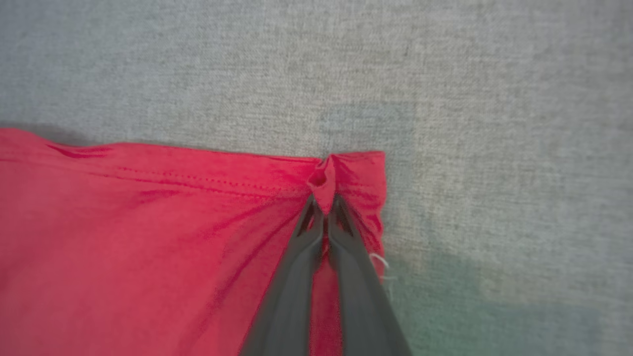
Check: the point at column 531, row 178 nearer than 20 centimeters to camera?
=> Yes.
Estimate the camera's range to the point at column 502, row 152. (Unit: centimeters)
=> 9.3 centimeters.
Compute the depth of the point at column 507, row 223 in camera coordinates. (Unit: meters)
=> 0.092 meters.
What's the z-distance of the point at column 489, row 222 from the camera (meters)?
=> 0.094 meters.
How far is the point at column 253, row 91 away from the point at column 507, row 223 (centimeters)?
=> 12.0 centimeters.
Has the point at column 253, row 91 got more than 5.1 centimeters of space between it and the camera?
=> Yes.
